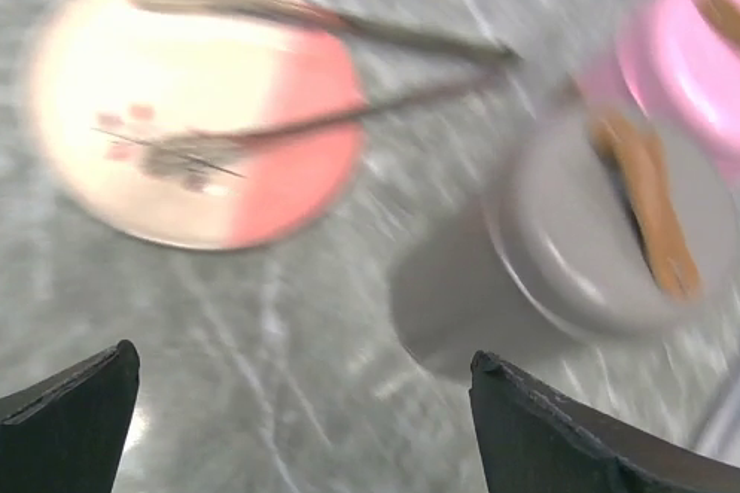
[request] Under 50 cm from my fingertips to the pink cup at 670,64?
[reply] Yes
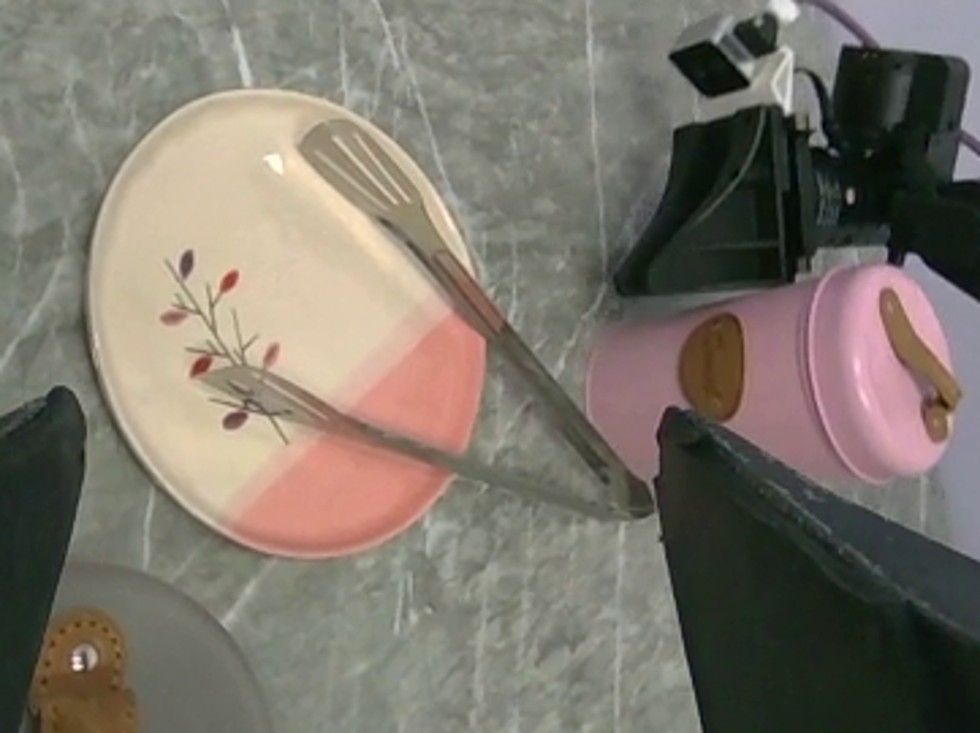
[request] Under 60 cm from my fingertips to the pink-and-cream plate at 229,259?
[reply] Yes
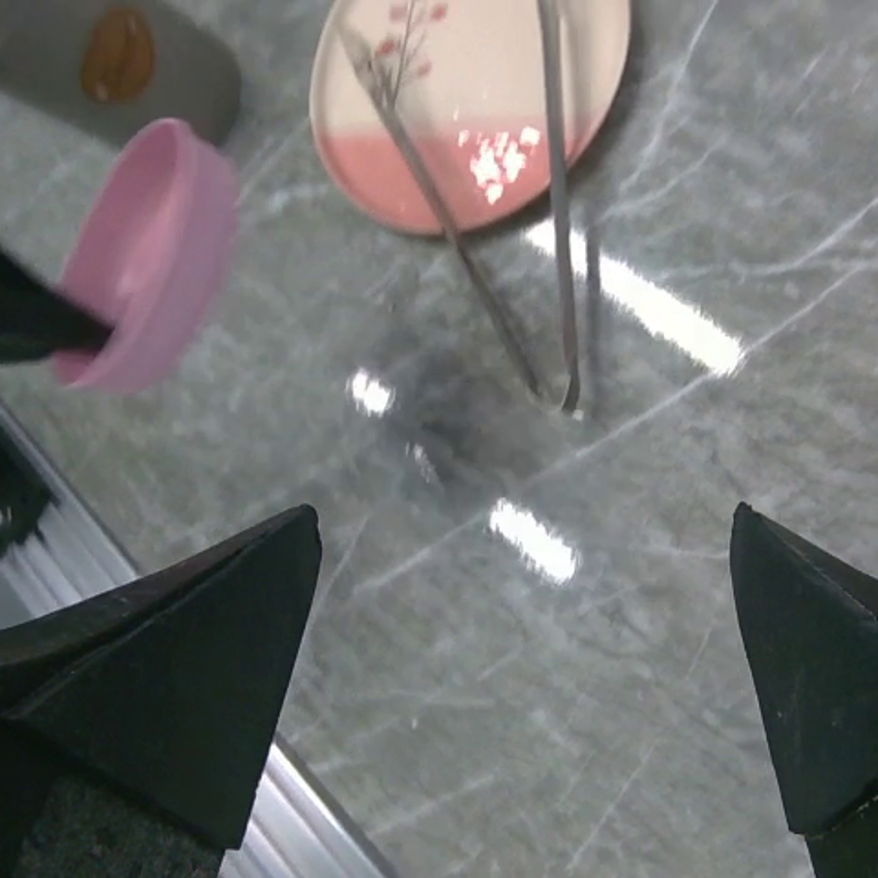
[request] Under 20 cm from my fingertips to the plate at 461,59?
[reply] No
